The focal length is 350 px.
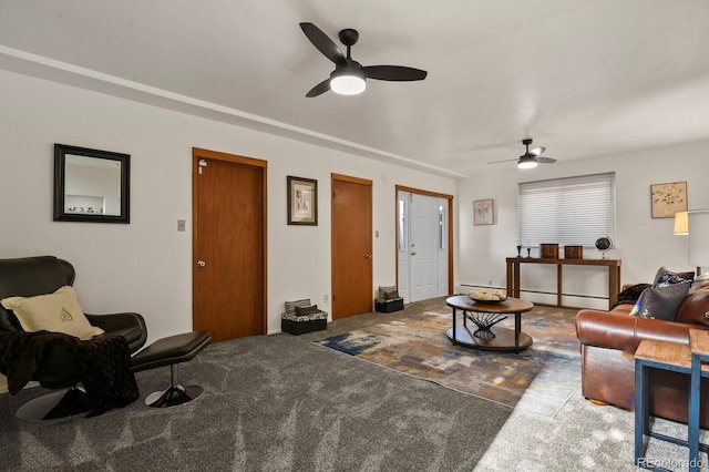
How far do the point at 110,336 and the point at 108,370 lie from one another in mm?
302

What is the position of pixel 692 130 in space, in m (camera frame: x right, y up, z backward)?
(4.19, 1.31, -4.35)

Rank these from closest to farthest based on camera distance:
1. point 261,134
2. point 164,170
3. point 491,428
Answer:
1. point 491,428
2. point 164,170
3. point 261,134

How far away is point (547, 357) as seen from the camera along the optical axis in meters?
3.33

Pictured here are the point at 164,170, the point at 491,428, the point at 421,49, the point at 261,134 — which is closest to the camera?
the point at 491,428

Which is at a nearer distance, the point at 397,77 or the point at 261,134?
the point at 397,77

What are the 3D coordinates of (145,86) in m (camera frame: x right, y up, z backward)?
(-1.82, 1.30, -3.06)

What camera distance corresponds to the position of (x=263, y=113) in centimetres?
378

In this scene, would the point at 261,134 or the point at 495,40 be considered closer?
the point at 495,40

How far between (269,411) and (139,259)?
2.00 meters

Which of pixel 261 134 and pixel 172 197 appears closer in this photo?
pixel 172 197

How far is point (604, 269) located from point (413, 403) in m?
4.89

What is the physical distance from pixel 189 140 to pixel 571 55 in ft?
11.5

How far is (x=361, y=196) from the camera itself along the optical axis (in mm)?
5512

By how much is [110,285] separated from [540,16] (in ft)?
12.7

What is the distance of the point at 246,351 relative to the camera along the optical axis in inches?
140

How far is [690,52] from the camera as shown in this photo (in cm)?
254

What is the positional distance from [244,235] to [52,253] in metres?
1.74

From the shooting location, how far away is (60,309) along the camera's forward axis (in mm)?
2426

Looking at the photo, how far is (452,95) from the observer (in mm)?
3350

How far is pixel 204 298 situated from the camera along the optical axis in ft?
12.5

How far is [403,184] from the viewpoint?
6199 mm

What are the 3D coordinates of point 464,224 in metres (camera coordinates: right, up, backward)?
(2.32, 0.24, -7.38)
